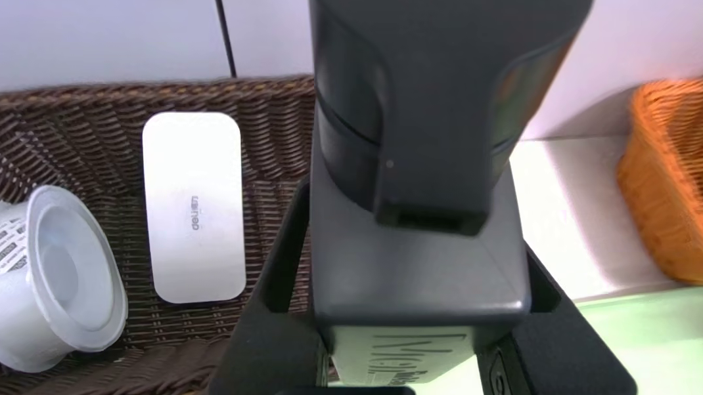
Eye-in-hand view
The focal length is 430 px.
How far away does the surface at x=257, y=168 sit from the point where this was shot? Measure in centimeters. 36.0 centimetres
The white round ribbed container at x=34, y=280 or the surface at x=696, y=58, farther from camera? the surface at x=696, y=58
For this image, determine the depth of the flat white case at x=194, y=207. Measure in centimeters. 28.2 centimetres
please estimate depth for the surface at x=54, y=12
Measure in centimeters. 22.9 centimetres
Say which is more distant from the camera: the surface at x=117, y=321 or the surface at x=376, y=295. the surface at x=117, y=321
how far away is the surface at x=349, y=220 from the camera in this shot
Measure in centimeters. 9.2 centimetres
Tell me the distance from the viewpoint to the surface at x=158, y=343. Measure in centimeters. 30.5 centimetres
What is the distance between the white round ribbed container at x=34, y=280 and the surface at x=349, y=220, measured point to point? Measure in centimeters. 21.6 centimetres
